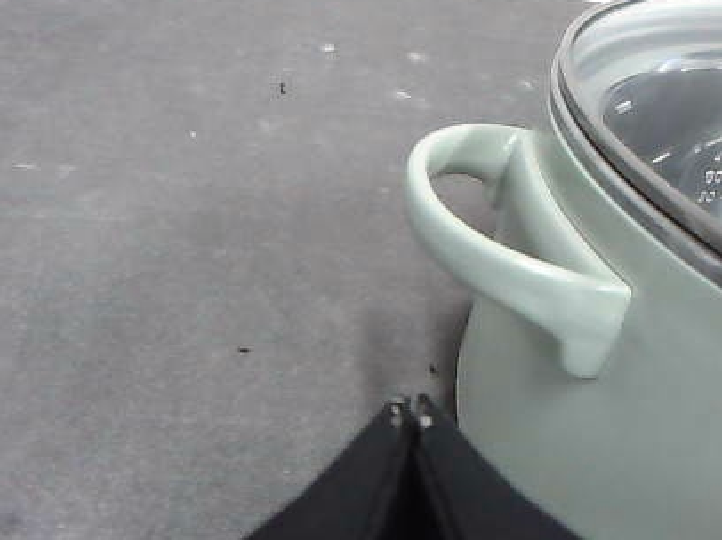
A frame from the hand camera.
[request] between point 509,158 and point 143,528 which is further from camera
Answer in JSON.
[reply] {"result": "point 143,528"}
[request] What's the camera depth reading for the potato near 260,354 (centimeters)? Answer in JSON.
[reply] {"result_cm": null}
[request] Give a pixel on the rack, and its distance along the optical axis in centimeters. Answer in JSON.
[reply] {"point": null, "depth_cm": null}
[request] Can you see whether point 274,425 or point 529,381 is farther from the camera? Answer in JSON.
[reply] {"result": "point 274,425"}
